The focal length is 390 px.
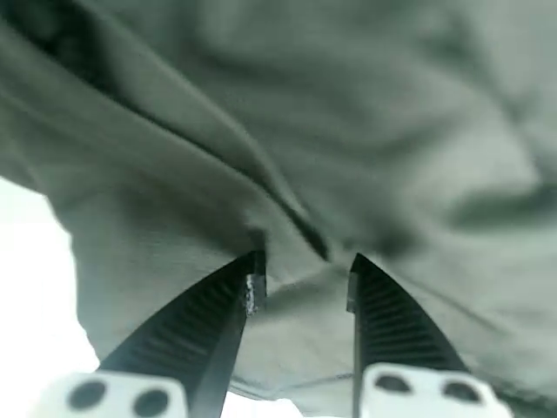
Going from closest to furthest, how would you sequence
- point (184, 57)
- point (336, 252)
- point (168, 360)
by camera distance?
point (168, 360), point (184, 57), point (336, 252)

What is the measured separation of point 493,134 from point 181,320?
0.099 metres

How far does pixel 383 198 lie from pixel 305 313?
49 mm

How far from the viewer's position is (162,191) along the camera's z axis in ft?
0.392

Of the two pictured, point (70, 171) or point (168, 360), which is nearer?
point (168, 360)

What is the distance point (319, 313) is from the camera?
0.136m

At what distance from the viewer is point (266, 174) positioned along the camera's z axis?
0.116m

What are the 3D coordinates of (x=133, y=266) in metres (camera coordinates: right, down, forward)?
(-0.050, 0.019, 0.128)

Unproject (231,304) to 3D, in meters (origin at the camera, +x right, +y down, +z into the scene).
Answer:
(-0.014, 0.025, 0.103)

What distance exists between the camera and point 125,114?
108mm

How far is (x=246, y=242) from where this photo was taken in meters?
0.125

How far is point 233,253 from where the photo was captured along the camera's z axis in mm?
128

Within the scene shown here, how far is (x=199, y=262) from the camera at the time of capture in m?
0.129

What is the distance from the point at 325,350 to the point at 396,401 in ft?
0.243

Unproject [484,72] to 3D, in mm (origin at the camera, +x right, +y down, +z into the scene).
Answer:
(53, -37, 105)

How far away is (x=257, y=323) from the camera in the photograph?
0.138m

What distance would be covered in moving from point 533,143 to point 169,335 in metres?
0.111

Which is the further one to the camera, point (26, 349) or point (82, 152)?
point (26, 349)

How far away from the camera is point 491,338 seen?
140 millimetres

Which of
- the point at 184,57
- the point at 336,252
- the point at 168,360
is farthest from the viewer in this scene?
the point at 336,252

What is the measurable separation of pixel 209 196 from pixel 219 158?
1.3 centimetres

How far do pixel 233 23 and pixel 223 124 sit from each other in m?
0.026

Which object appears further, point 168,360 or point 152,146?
point 152,146
